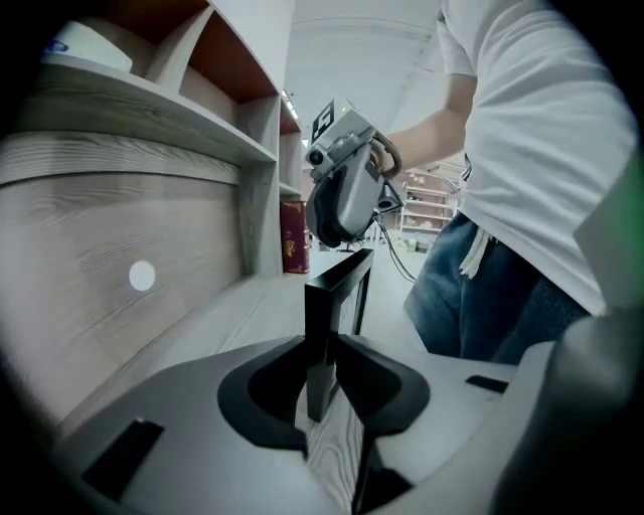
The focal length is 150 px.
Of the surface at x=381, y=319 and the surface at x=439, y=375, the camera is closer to the surface at x=439, y=375.
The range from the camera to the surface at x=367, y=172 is 11.8 centimetres.
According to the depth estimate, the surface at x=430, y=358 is 17.6 centimetres from the camera.
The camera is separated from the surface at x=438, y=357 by 17.3 centimetres.
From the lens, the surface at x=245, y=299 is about 32.8 centimetres away.
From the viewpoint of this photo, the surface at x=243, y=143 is 23.2 centimetres away.
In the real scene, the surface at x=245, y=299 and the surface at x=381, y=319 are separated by 30.3 centimetres, point to point.
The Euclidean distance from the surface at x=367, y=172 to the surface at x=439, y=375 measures 26.3 centimetres.
